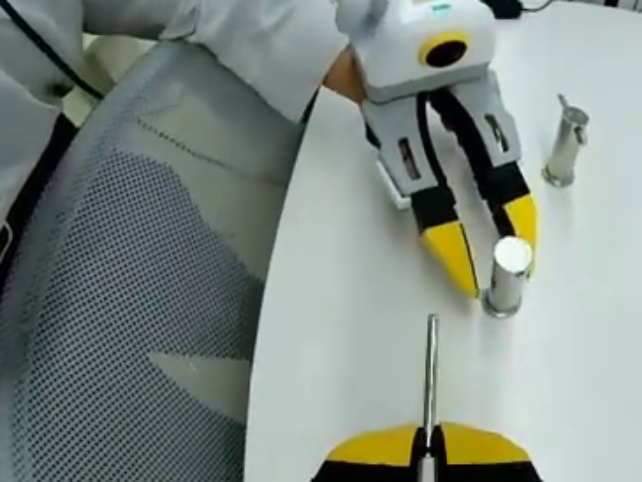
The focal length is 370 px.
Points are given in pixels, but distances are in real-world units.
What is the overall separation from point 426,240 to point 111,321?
0.711ft

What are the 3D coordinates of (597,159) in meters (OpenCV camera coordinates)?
(0.219, -0.072, 0.236)

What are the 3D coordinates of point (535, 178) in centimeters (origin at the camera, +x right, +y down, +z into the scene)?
(16.0, -5.0, 24.6)

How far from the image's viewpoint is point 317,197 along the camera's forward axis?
302 mm

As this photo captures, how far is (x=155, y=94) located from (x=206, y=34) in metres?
0.060

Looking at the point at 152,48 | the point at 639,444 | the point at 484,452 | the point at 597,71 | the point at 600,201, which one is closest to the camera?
the point at 484,452

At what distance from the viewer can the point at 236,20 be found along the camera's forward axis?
0.233 meters

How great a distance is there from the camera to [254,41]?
24.1 cm

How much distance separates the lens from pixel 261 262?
35.5 centimetres

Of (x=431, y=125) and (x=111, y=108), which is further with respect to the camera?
(x=431, y=125)

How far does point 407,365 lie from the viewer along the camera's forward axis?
8.34 inches

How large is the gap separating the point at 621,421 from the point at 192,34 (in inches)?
15.81

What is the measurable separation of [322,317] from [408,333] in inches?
2.33

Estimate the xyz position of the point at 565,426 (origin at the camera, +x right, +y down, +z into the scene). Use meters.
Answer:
(0.134, 0.107, 0.158)

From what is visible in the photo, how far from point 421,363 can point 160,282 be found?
0.197m

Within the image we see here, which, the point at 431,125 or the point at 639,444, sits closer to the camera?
the point at 639,444

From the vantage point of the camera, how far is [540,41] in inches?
13.13

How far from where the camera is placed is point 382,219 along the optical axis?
27.1cm

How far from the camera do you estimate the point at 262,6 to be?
0.736 feet

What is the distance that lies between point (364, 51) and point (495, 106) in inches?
3.36

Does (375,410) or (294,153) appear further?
(294,153)

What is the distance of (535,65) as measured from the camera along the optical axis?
12.28 inches

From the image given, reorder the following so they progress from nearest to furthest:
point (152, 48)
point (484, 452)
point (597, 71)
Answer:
point (484, 452) → point (152, 48) → point (597, 71)
